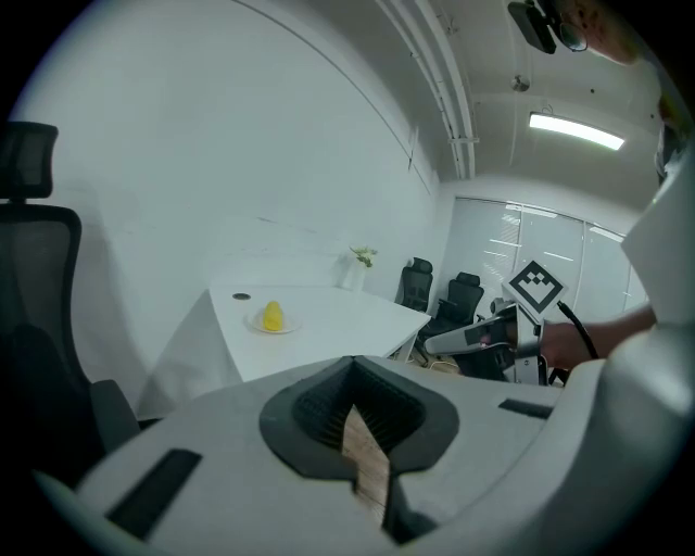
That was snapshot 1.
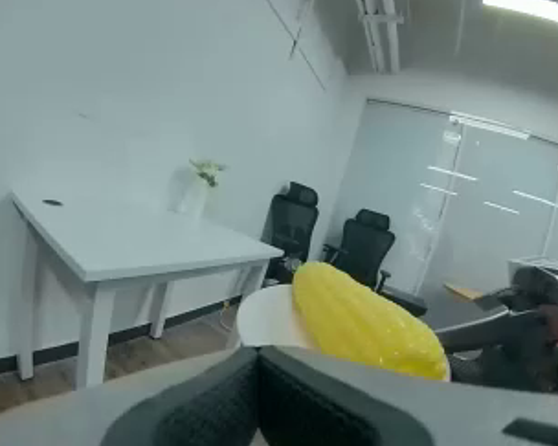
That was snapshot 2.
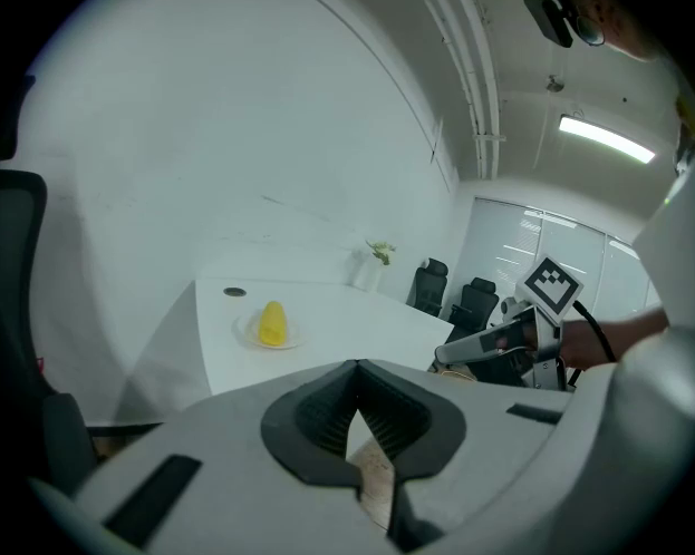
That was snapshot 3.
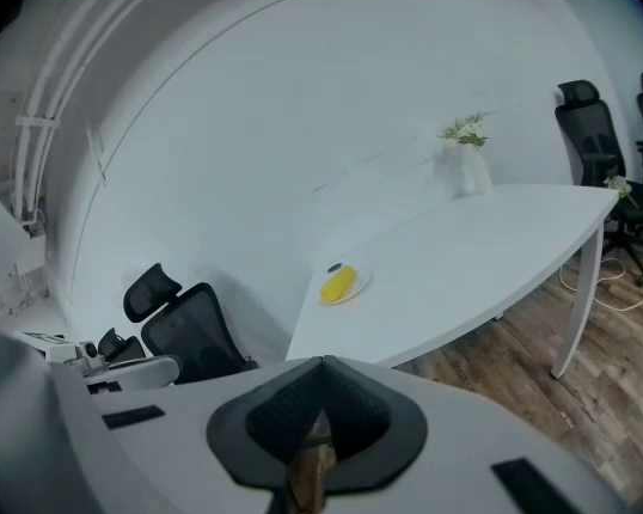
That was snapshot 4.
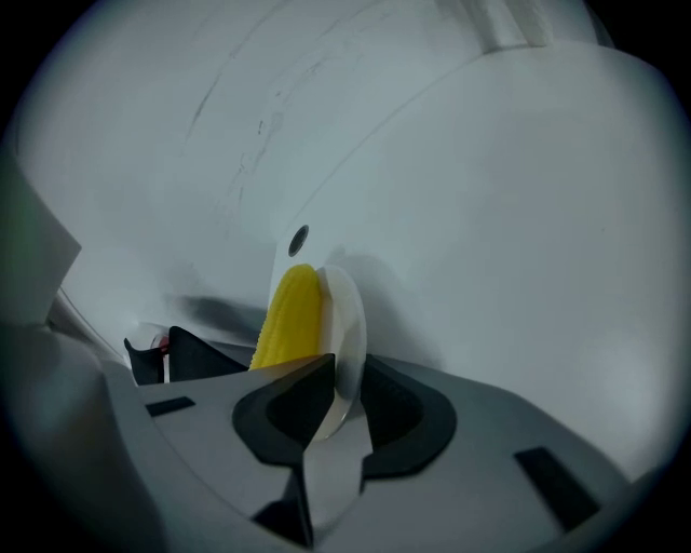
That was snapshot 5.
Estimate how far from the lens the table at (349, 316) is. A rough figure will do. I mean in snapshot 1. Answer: 630 millimetres
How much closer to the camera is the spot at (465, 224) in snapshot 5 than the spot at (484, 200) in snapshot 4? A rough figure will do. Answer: 432 millimetres
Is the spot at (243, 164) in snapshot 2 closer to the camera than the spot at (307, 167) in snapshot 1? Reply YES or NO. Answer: NO
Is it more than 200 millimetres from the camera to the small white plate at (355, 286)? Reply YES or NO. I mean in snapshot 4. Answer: YES
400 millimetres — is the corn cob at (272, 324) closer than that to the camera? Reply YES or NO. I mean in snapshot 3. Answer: YES
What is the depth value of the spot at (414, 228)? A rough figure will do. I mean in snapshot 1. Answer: 1891 millimetres
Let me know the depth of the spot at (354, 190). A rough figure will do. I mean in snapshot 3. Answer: 829 millimetres
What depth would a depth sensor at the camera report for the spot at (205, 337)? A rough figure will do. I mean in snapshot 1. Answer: 568 millimetres
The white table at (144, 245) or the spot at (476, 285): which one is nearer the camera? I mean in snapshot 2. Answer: the white table at (144, 245)
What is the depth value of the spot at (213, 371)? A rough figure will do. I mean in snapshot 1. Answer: 612 millimetres
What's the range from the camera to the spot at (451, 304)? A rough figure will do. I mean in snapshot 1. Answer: 1937 millimetres
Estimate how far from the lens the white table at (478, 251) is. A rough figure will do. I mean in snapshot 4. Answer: 311 millimetres
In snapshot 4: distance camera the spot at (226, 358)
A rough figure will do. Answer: 757 millimetres
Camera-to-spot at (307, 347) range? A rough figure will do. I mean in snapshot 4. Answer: 342 millimetres
